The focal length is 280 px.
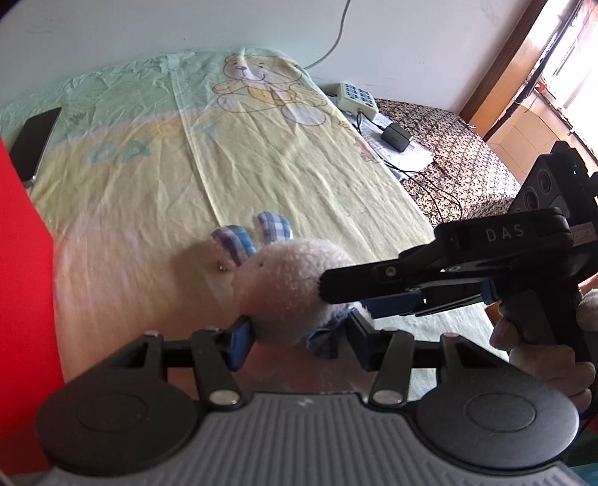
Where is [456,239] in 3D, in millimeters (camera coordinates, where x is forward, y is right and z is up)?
(103, 61, 4)

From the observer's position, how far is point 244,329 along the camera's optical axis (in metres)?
0.12

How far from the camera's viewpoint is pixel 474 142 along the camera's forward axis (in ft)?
2.84

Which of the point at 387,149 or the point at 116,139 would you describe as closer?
the point at 116,139

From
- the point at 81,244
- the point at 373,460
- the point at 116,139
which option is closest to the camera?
the point at 373,460

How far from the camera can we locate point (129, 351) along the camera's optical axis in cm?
7.5

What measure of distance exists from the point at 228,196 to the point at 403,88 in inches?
31.99

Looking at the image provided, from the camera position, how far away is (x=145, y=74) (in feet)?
1.11

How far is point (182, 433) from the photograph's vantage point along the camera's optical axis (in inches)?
1.74

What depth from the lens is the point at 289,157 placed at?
0.996 ft

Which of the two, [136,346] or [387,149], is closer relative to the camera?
[136,346]

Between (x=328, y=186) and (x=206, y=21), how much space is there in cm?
43.8

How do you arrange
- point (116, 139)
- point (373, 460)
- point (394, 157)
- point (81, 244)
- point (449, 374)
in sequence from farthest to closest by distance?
point (394, 157) → point (116, 139) → point (81, 244) → point (449, 374) → point (373, 460)

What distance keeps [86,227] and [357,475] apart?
0.27m

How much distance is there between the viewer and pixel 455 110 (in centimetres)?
98.3

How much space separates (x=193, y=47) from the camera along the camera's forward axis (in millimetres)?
413

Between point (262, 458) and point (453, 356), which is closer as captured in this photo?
point (262, 458)

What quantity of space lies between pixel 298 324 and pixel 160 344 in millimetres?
68

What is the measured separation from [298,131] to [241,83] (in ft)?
0.47

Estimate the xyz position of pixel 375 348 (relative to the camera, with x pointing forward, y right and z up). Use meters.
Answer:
(0.104, 0.027, -0.040)

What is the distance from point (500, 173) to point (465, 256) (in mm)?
976

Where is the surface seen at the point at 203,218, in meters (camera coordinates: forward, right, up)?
(0.232, -0.092, 0.026)

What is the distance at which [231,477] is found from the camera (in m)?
0.04
